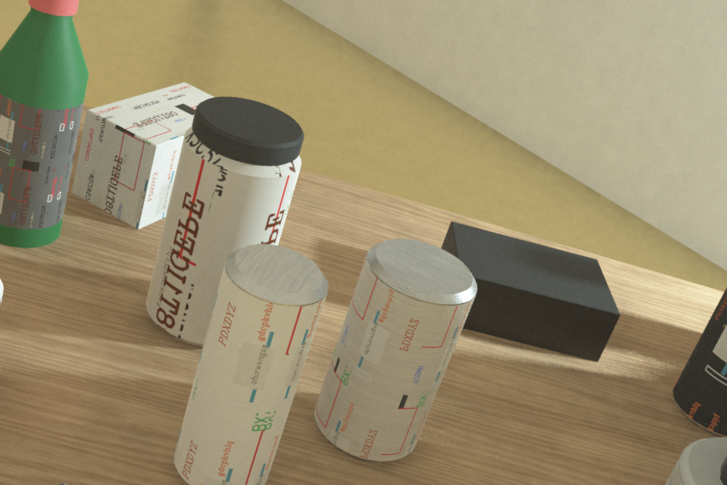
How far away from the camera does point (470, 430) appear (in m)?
0.69

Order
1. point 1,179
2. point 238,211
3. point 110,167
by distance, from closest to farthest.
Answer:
point 238,211 → point 1,179 → point 110,167

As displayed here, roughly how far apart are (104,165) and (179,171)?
0.16 metres

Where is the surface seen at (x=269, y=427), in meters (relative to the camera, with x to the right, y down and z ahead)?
(-0.048, 0.095, 0.547)

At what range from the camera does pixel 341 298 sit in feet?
2.58

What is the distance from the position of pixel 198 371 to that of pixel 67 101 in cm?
23.3

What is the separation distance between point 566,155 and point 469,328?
278.6 cm

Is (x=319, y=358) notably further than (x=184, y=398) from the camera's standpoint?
Yes

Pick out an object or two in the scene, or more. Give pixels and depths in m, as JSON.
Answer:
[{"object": "jar", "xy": [221, 205], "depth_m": 0.629}]

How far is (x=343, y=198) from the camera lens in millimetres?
939

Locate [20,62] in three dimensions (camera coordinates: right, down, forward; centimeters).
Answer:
(-21.6, -11.3, 66.4)

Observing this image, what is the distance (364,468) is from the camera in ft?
2.04

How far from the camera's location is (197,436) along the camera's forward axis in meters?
0.55

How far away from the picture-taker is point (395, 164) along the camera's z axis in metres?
3.15

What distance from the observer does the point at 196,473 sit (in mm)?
557

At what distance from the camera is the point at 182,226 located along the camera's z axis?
64.5 cm

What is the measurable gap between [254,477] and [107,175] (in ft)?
1.02

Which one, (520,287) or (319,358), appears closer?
(319,358)
